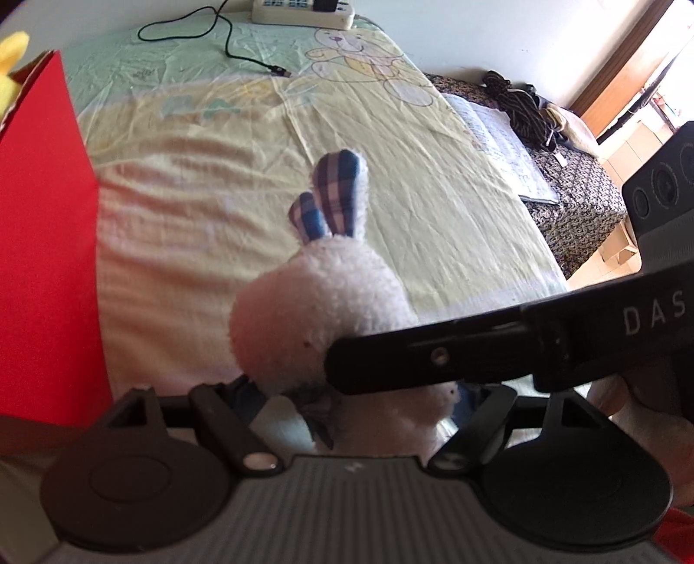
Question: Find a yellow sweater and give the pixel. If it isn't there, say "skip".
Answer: skip

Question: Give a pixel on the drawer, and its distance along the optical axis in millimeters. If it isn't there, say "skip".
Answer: skip

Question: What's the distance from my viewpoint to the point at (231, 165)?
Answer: Its depth is about 229 millimeters.

